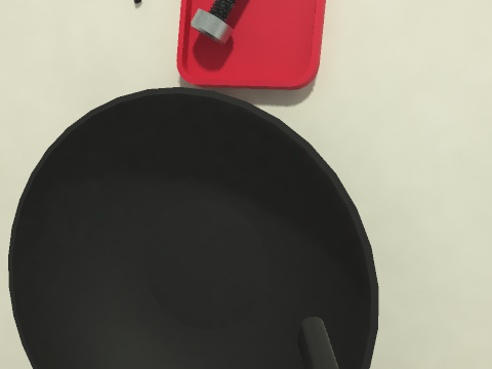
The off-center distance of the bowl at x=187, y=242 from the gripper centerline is 0.6 inches to the right.
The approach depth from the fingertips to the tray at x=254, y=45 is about 7.0 inches.
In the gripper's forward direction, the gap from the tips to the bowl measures 5.4 inches.
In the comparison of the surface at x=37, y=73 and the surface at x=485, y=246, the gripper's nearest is the surface at x=485, y=246.
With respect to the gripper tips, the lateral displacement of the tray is 2.1 inches to the right.
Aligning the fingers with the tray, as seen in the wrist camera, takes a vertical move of 1.3 inches up.
